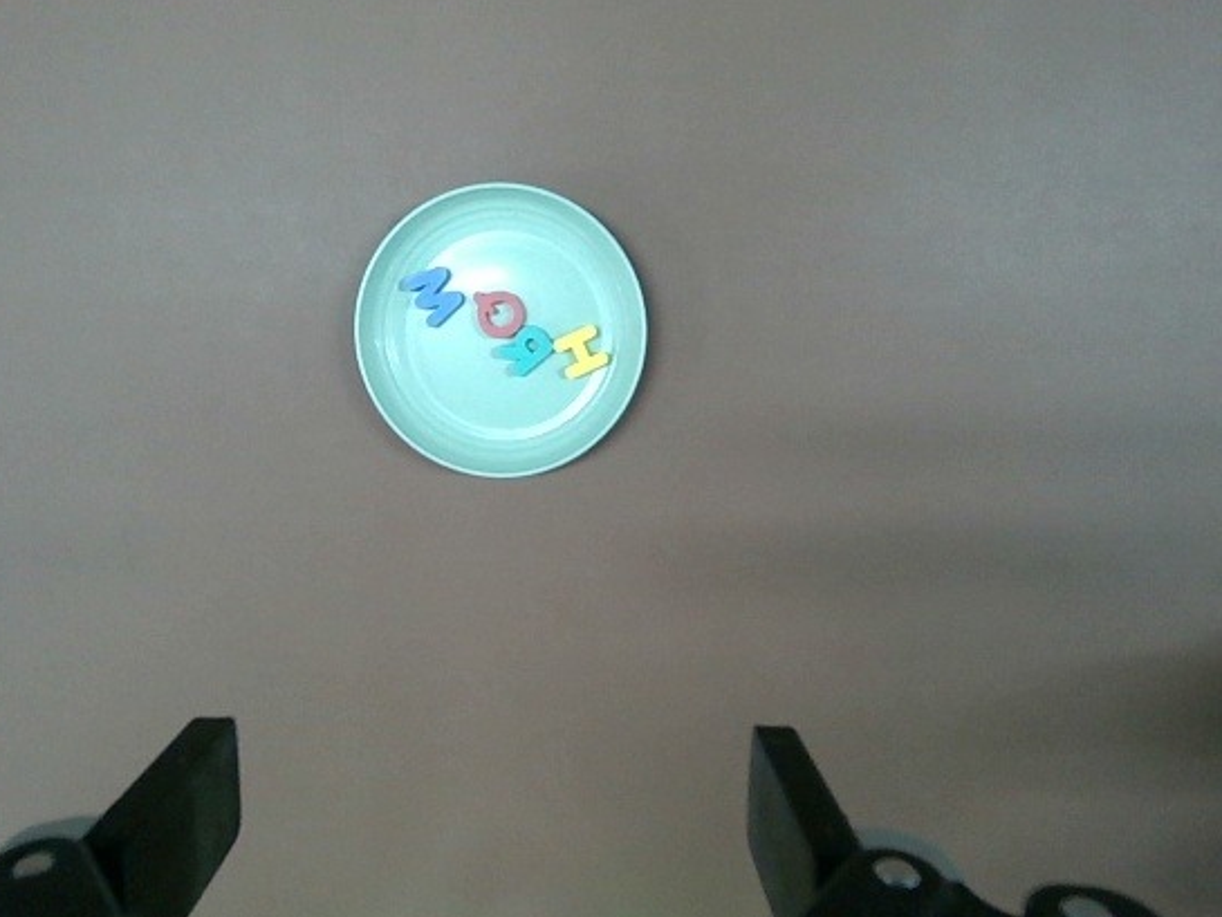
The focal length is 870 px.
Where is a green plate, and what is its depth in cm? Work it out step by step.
Pixel: (400, 391)
Endpoints: (501, 184), (501, 476)
Apparent size = 476 - 184 = 292 px
Real size ≈ 19.9 cm
Distance = focal length × real size / apparent size = 870 × 19.9 / 292 = 59.3 cm
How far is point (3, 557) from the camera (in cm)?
65.7
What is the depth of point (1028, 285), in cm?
59.4
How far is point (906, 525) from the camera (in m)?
0.623
